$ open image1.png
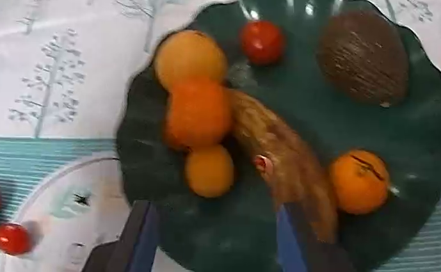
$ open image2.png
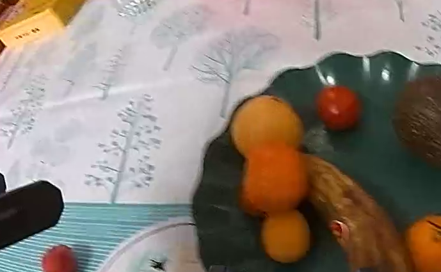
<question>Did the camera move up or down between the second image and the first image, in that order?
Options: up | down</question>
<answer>down</answer>
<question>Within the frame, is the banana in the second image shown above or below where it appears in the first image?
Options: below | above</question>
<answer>below</answer>
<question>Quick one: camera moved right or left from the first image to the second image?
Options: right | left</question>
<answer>left</answer>
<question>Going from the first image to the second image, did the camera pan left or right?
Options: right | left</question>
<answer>left</answer>
